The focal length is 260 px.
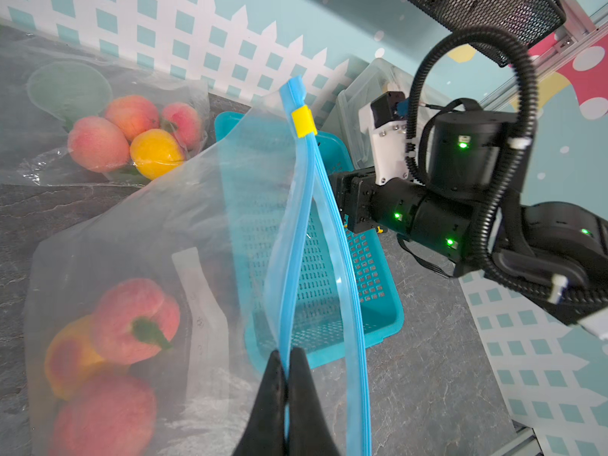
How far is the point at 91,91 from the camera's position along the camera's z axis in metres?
0.387

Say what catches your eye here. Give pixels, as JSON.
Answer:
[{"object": "clear zip-top bag", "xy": [163, 237]}]

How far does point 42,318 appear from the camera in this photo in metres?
0.266

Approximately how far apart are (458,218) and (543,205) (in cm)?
5.6

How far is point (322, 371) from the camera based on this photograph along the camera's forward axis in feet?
1.375

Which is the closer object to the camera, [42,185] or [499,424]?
[42,185]

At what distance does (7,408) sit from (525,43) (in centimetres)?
79.9

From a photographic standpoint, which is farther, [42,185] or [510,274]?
[42,185]

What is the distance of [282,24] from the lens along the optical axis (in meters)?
0.479

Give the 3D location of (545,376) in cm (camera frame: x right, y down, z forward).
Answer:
(54.0, 31.4, 62.6)

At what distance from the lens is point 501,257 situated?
21.7 cm

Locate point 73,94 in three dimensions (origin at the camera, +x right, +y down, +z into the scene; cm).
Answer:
(-36.4, -19.7, 37.0)

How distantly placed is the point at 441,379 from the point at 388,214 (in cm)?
44.8

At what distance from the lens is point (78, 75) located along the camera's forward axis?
38.3 centimetres

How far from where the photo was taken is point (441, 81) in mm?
674

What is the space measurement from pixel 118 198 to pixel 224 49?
345 millimetres

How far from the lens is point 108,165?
326mm
